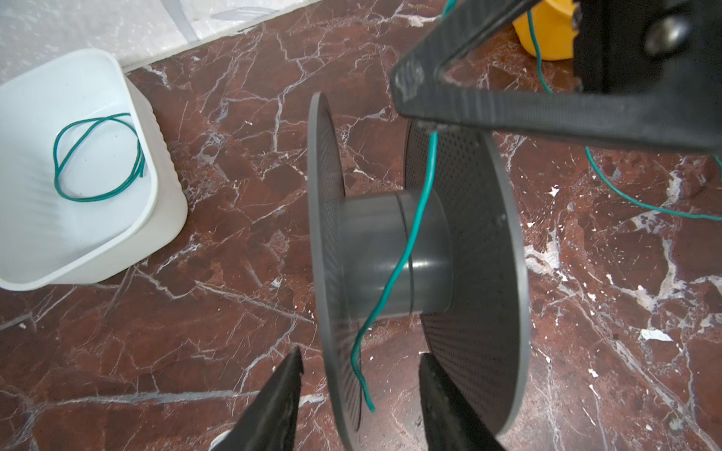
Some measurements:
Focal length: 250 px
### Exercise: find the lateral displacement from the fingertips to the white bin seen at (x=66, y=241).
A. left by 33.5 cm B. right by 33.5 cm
A

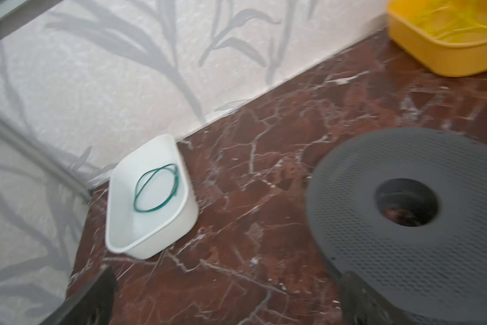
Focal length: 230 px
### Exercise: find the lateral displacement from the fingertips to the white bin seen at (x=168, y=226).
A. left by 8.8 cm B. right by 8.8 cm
A

